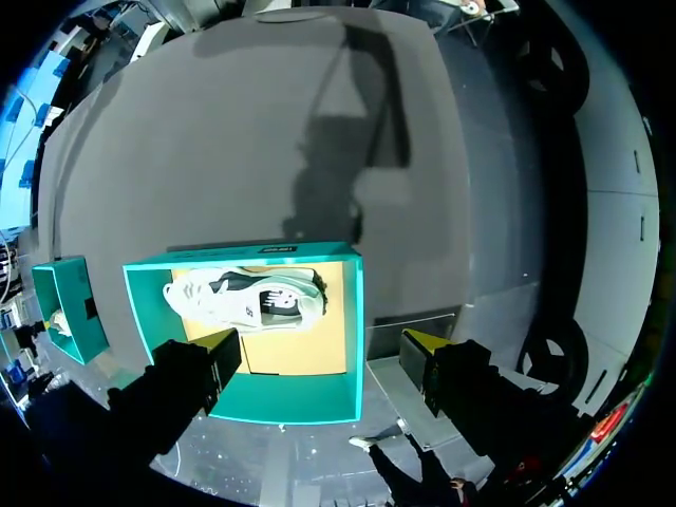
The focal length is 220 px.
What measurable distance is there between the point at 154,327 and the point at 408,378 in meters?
0.47

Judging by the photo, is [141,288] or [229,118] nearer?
[141,288]

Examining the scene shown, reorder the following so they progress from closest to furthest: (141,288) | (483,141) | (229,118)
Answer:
(141,288) → (229,118) → (483,141)

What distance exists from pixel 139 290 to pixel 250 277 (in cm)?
21.3

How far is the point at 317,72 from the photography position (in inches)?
13.65

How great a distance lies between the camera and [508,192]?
0.41 meters

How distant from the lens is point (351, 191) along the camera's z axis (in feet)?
1.28

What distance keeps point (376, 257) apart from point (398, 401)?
258 mm

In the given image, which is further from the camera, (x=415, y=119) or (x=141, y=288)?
(x=415, y=119)

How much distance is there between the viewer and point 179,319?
0.39 m

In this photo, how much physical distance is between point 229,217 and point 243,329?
20.3 cm

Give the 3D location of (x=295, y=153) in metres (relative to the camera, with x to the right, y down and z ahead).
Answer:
(-0.061, -0.176, 0.374)

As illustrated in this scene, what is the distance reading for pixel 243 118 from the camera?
35.5cm

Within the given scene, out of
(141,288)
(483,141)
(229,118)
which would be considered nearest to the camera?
(141,288)

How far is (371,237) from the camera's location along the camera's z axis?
40.4 centimetres

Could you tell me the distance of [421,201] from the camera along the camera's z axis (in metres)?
0.40

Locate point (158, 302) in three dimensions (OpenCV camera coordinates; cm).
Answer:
(-32.7, 9.9, 33.2)

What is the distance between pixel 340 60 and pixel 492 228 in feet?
1.66

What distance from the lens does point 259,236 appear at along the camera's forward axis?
1.287 ft

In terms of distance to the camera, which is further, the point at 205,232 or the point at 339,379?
the point at 339,379

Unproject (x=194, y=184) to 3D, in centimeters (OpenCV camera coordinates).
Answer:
(-26.3, -13.2, 36.9)

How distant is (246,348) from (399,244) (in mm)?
375

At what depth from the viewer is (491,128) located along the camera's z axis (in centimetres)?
38.1
